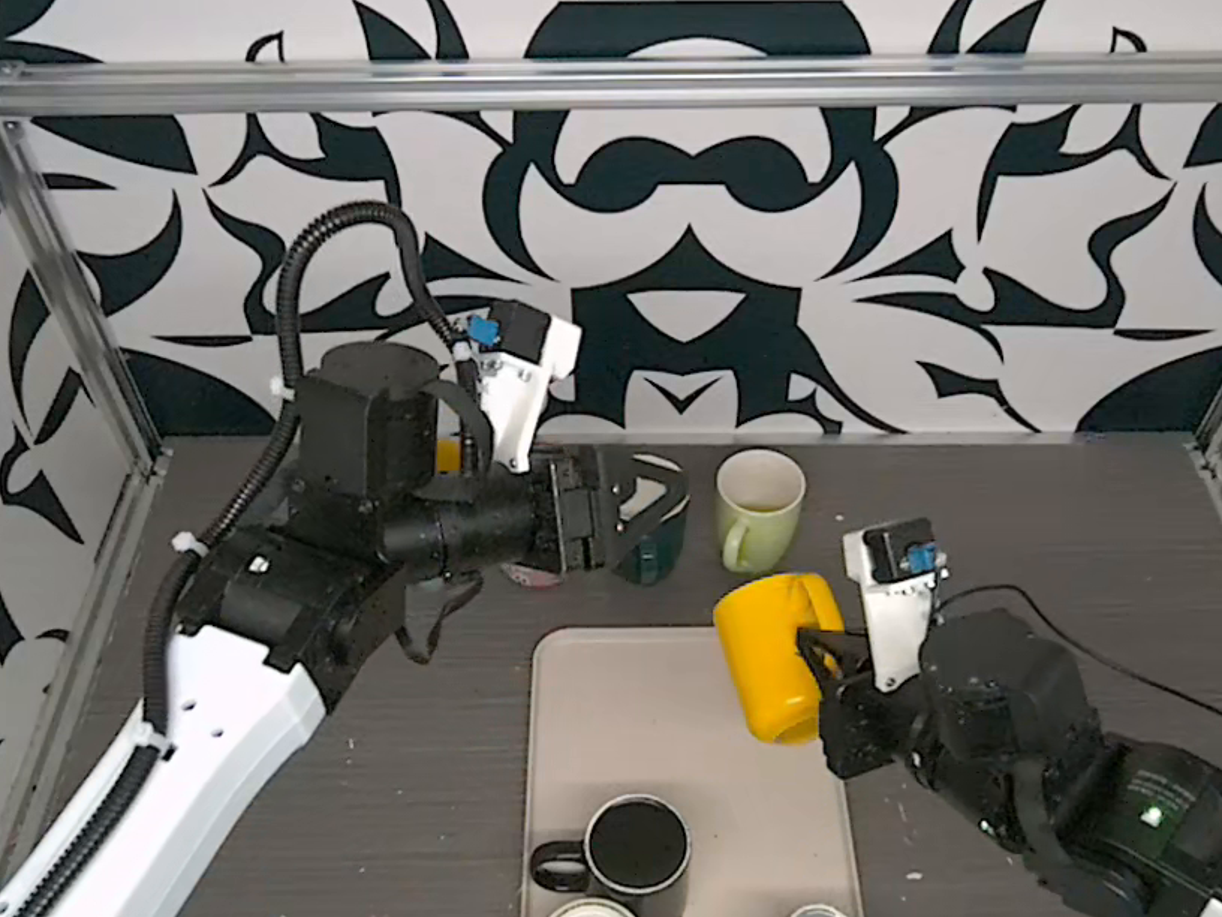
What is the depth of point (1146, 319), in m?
1.165
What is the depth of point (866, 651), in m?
0.639
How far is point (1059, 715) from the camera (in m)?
0.520
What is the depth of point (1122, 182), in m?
1.042
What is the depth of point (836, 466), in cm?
127.6
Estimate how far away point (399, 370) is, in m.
0.540
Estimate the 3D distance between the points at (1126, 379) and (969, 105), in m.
0.386
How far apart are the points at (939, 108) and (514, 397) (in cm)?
57.8
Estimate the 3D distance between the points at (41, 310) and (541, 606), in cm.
56.3
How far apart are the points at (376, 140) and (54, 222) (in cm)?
32.0
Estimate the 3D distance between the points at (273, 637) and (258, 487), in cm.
9.5
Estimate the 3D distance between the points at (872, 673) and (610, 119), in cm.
60.7
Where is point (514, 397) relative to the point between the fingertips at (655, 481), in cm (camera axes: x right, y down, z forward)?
-7.9, -4.2, -6.3
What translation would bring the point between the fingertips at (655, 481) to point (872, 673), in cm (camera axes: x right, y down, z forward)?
12.1, 11.1, -5.7
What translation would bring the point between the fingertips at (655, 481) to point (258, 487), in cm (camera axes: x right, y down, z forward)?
-19.7, 1.2, -13.7
